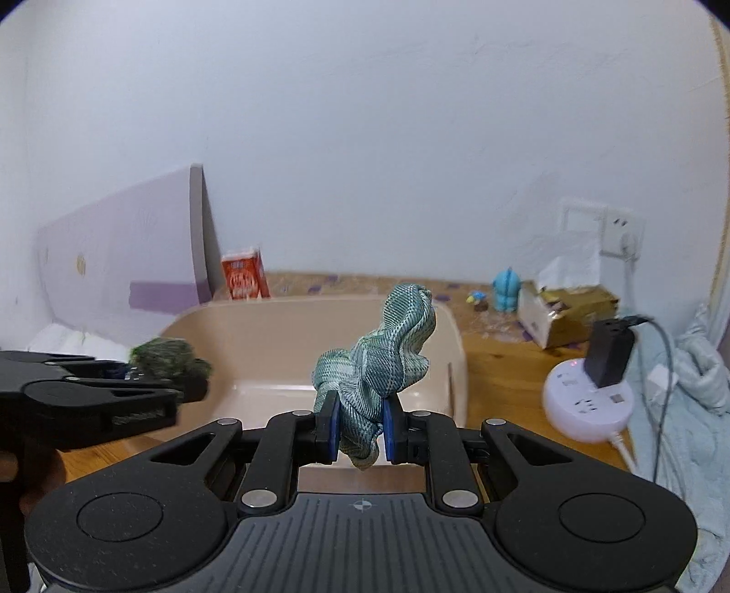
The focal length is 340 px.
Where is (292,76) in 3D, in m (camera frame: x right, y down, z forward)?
(-0.144, -0.489, 0.542)

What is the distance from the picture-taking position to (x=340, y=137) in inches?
22.92

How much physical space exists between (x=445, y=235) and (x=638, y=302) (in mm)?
423

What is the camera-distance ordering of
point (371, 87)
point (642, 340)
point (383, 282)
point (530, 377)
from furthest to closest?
point (383, 282), point (371, 87), point (642, 340), point (530, 377)

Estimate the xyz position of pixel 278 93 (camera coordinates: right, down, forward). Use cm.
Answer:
(-17.4, -46.5, 56.7)

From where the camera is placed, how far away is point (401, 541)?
4.7 centimetres

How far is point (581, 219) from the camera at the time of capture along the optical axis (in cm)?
49.6

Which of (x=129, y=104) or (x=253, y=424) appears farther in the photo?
(x=129, y=104)

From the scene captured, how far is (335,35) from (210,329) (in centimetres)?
57.3

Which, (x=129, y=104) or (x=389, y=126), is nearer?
(x=389, y=126)

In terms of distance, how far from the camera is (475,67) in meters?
0.44

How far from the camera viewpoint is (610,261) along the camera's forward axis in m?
0.51

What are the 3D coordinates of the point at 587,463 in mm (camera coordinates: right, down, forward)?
(51, 33, 61)

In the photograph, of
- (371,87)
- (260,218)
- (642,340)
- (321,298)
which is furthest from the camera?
(260,218)

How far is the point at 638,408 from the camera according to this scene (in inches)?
14.39

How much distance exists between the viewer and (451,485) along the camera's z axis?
0.203 feet

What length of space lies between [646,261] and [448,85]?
489mm

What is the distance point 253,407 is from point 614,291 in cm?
65.2

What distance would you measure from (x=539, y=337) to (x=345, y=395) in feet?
1.32

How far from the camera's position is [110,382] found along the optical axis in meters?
0.14

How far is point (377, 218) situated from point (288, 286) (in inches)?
9.14

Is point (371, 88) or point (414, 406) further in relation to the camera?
point (371, 88)

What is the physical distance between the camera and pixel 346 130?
22.51 inches
